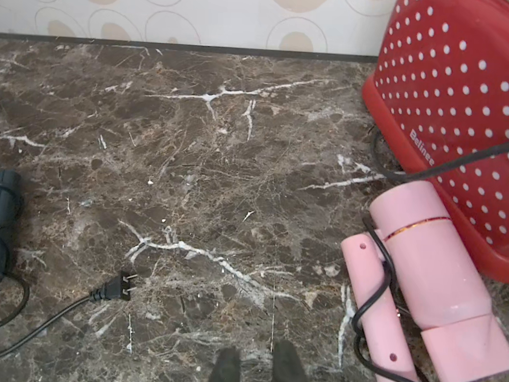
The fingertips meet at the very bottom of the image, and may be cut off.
Question: Along the approach axis, how far is the pink hair dryer located at (442, 288) ahead of the jaws? Round it.
Answer: About 15 cm.

Question: Is the pink hair dryer located at (442, 288) positioned to the left or right of the gripper in this frame?
Answer: Right.

Question: How far is the red dotted toaster located at (484, 73) from my fingertips? Round it.
Answer: About 27 cm.

